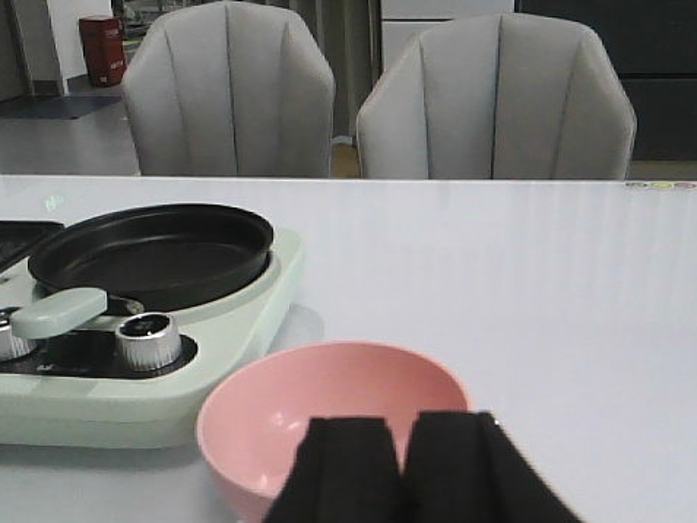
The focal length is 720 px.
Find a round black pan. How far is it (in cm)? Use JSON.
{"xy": [173, 256], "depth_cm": 54.7}
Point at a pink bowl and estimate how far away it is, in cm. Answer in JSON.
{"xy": [253, 420], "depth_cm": 37.6}
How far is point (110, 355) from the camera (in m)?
0.400
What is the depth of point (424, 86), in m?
1.313
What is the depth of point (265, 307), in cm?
45.8
